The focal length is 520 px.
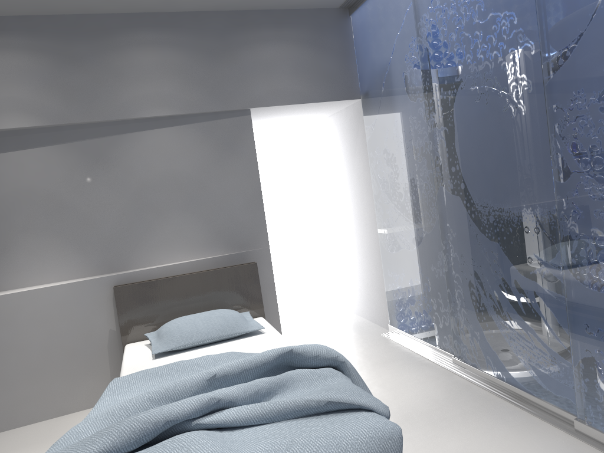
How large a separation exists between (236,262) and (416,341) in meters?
1.52

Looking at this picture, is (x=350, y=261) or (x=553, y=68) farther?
(x=350, y=261)

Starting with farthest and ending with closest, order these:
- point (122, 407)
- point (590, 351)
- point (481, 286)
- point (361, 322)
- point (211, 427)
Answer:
point (361, 322)
point (481, 286)
point (590, 351)
point (122, 407)
point (211, 427)

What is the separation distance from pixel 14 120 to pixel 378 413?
3.10 m

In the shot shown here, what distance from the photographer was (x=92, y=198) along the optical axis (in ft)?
12.5

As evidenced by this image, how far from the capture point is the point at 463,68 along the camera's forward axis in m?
2.93

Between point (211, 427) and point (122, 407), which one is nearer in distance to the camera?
point (211, 427)

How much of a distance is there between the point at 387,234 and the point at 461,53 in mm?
1684

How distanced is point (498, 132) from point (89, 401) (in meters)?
3.19

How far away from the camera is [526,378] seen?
281 centimetres

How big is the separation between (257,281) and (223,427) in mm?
1952

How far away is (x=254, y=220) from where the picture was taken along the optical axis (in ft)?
13.6

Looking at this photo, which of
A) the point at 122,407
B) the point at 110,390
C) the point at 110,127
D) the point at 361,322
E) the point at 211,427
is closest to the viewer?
the point at 211,427

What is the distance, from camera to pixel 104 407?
242 centimetres

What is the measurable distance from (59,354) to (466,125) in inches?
120

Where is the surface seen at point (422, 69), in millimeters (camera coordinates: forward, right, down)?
(3331, 768, -1001)

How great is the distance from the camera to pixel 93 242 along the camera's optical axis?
381 centimetres

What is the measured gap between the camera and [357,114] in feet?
14.8

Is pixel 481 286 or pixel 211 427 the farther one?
pixel 481 286

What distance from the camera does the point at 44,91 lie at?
362 cm

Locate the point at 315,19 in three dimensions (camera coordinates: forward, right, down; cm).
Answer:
(422, 11, -167)

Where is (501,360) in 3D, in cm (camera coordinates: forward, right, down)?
(300, 114, 77)

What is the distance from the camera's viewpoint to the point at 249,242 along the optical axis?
4.13 metres
